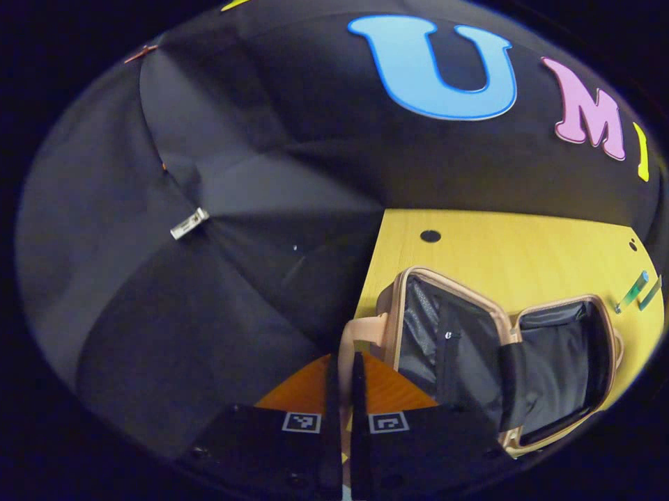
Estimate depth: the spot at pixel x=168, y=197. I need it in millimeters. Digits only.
367

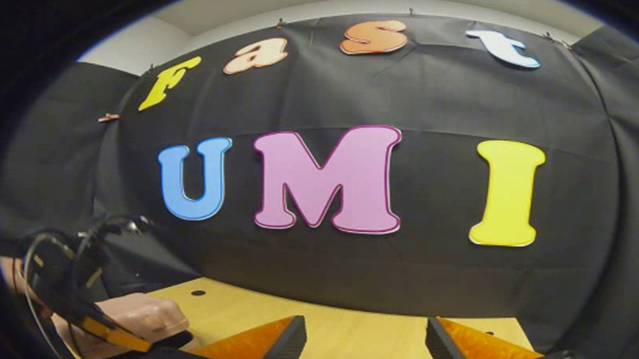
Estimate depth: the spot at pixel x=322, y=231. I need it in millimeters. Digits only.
578

